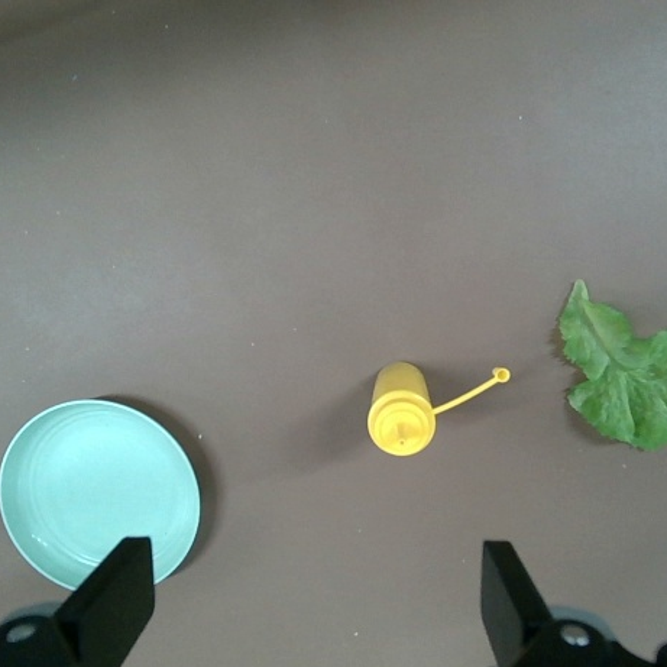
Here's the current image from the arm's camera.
**Question:** For alignment with the green lettuce leaf at pixel [632, 381], is a rightward move of the end effector required?
**Answer:** yes

**Question:** Is the yellow squeeze bottle at pixel [398, 413] within 0.7 inches of the gripper's line of approach?
**Answer:** no

**Question:** Compute the distance along the gripper's forward axis from the finger tips to the green lettuce leaf at pixel [632, 381]. Answer in inches. No need to be exact.
**Answer:** 14 inches

**Question:** If the end effector travels 6.2 inches straight along where it's pointed, does it stop short of the yellow squeeze bottle at pixel [398, 413]?
**Answer:** yes

